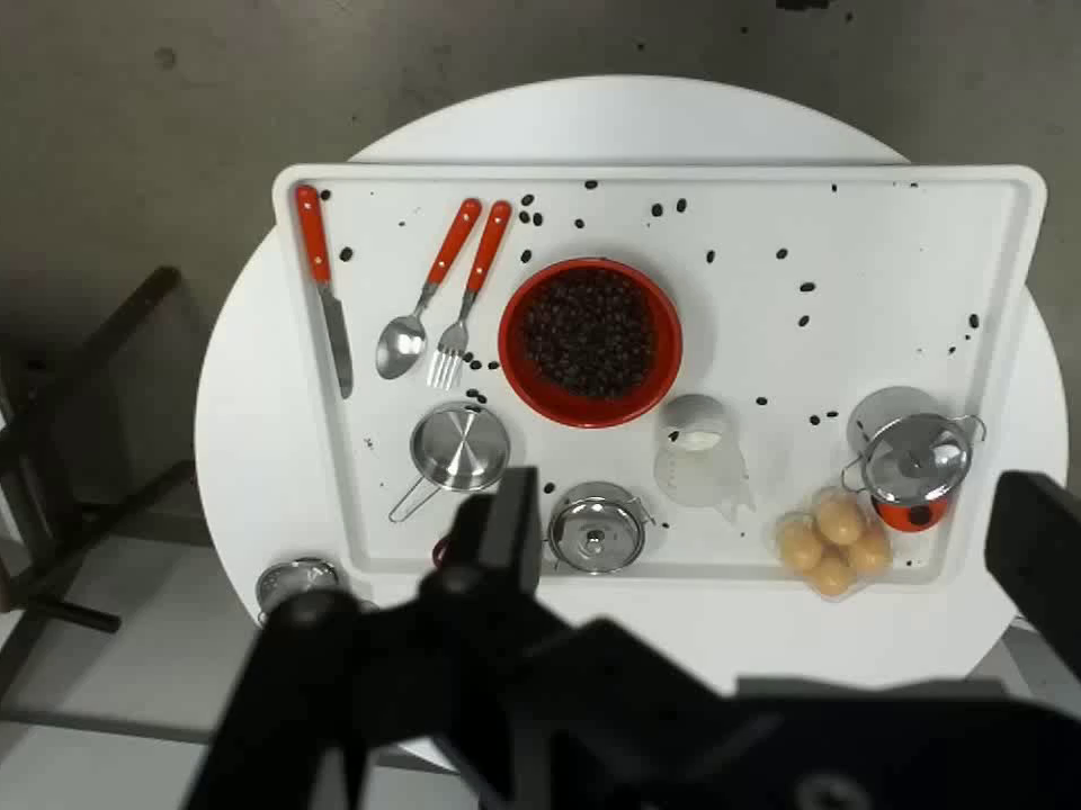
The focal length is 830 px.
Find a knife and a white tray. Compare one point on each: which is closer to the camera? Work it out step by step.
Knife: pixel (338, 336), depth ≈ 80.1 cm
White tray: pixel (661, 179), depth ≈ 70.6 cm
Comparison: 70.6 < 80.1
Closer: white tray
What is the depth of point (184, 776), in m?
1.37
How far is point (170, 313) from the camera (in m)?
1.71
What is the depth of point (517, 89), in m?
0.70
